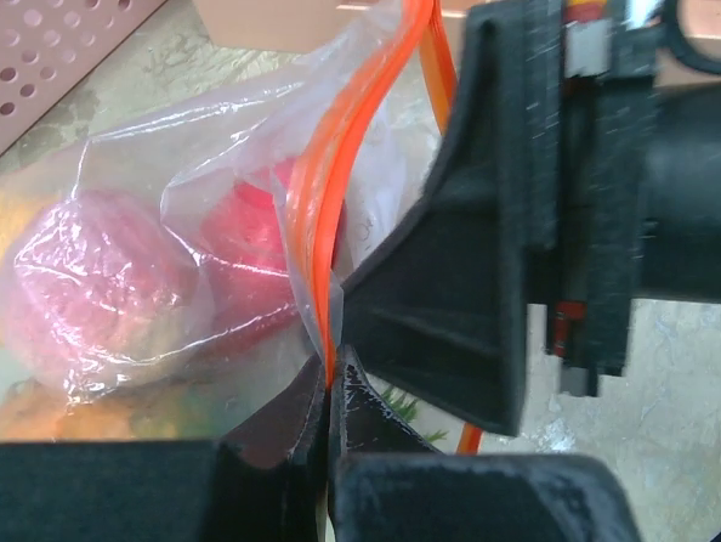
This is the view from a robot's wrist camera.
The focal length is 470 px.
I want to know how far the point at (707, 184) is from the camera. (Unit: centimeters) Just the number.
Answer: 9.9
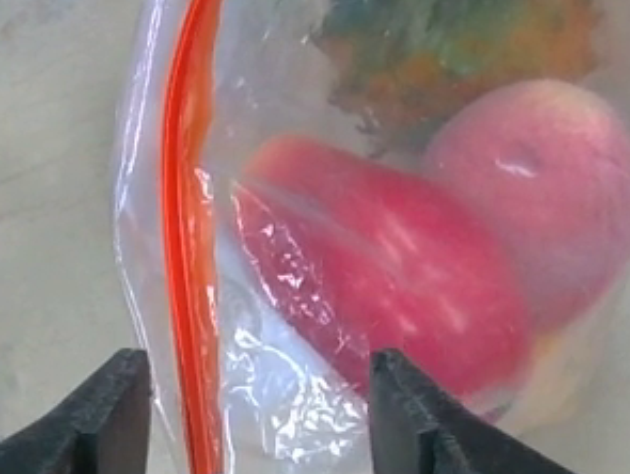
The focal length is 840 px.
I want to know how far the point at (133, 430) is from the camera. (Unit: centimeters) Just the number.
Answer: 12.8
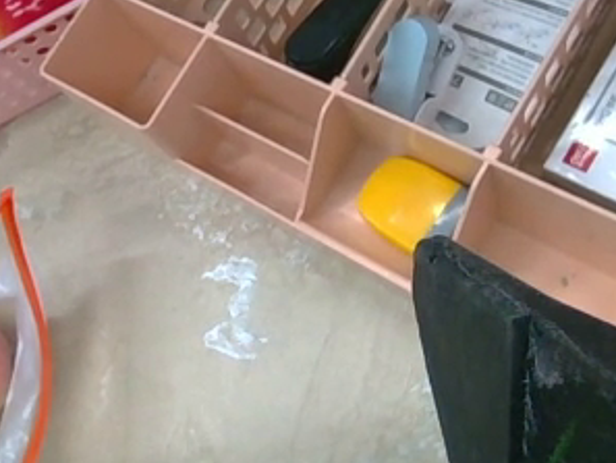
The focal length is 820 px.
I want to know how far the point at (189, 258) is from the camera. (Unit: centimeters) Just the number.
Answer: 48.8
